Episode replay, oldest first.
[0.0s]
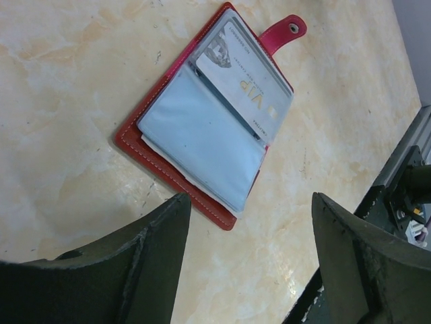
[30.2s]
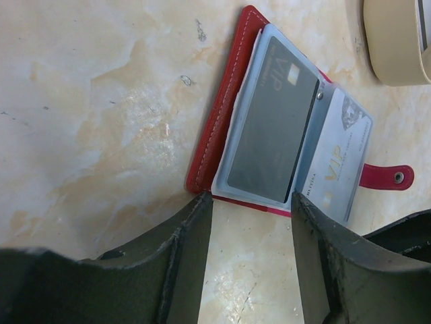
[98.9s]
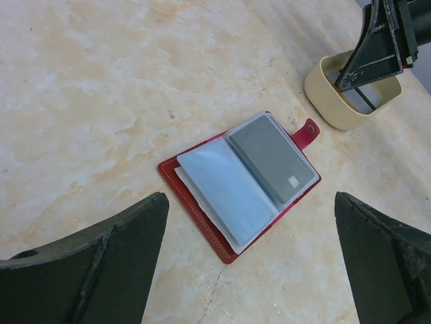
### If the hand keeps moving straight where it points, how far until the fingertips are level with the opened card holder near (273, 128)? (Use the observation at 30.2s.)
Approximately 4 cm.

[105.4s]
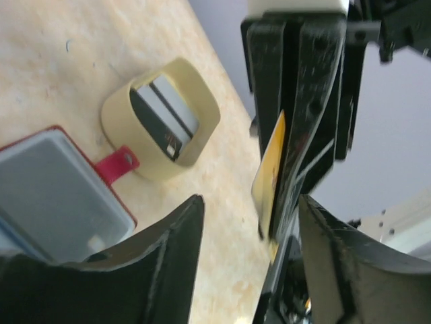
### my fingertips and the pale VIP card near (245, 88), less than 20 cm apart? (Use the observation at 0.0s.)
Yes.

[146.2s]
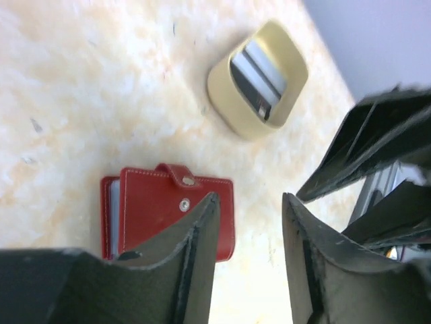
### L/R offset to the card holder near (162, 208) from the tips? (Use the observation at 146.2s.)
7 cm to the left or so.

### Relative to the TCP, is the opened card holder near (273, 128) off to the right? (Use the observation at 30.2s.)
Yes.

